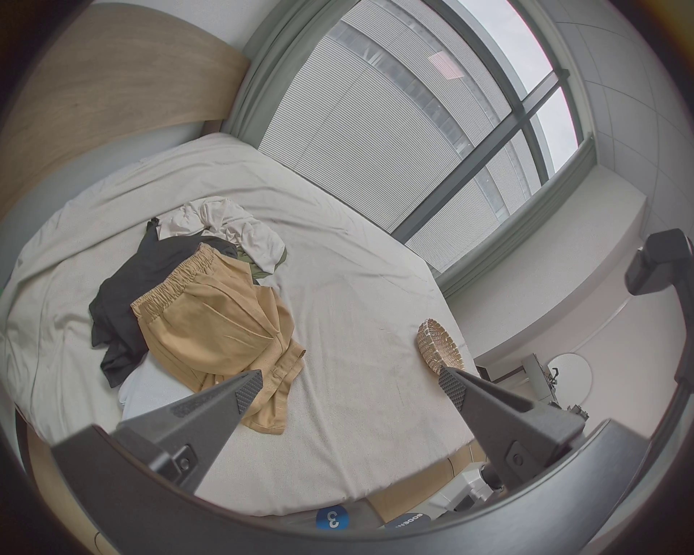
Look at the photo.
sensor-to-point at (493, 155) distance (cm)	107.9
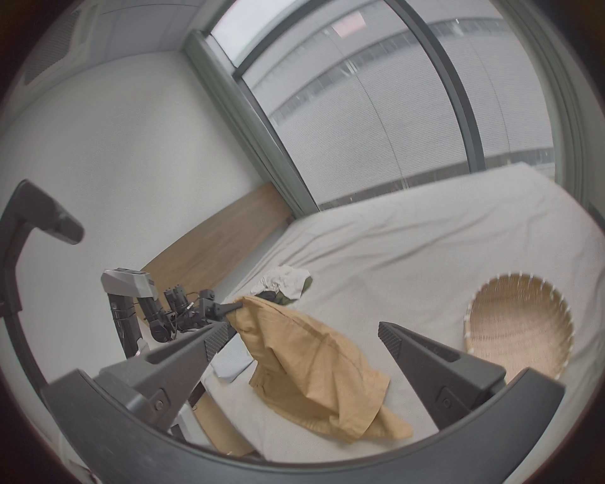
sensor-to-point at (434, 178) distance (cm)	93.5
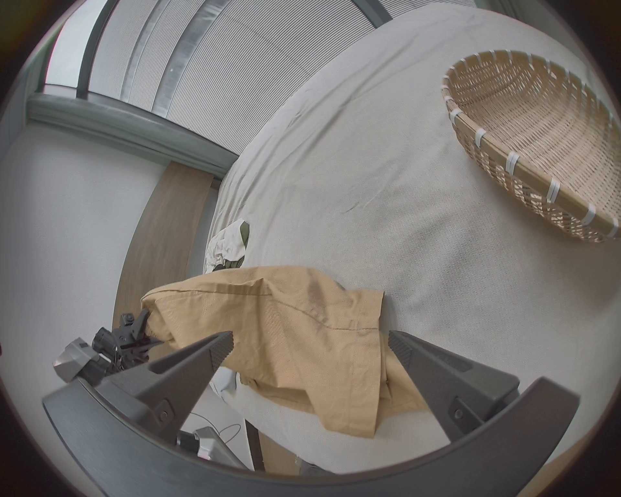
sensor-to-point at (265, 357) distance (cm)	20.0
